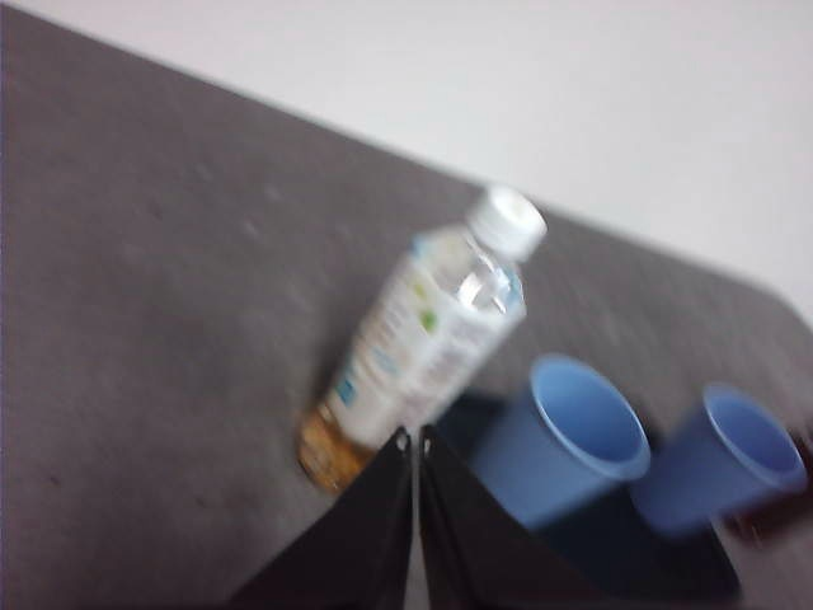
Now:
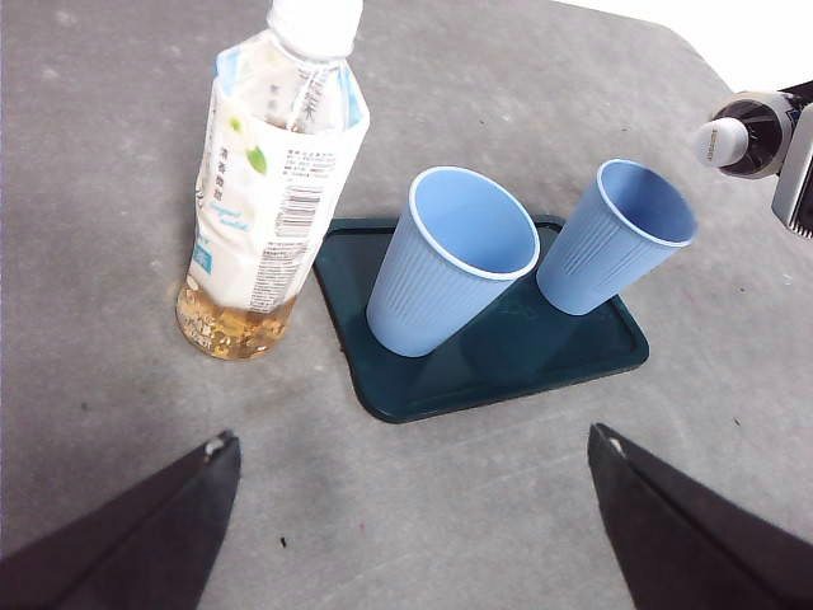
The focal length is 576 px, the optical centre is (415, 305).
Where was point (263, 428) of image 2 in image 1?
hidden
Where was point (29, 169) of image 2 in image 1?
[215, 295]
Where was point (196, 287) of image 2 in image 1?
[328, 418]
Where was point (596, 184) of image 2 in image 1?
[701, 405]
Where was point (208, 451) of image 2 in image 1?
on the gripper
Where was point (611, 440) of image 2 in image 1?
on the gripper
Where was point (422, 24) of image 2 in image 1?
[544, 245]
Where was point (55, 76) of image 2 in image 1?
[253, 232]
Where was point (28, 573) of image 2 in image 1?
on the gripper
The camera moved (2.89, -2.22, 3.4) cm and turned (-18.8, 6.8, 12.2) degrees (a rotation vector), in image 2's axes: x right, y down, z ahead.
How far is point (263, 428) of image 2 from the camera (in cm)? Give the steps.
Same point in image 1: hidden, so can't triangulate
Depth ≈ 33.7 cm
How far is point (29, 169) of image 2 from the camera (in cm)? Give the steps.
Same point in image 1: (215, 295)
Lens distortion: small
With the camera's turn undone = (215, 295) rotated by (18.8, -6.8, -12.2) degrees = (103, 150)
Shift in x = 103 - 29 = 74 px
Pixels from centre = 103 - 415 = -312 px
Depth = (focal length × move right - pixels from centre × move ahead) / shift = (576 × 2.89 - (-312) × 3.4) / 74 = (1664.64 - (-1060.8)) / 74 = 2725.44 / 74 = 36.8 cm
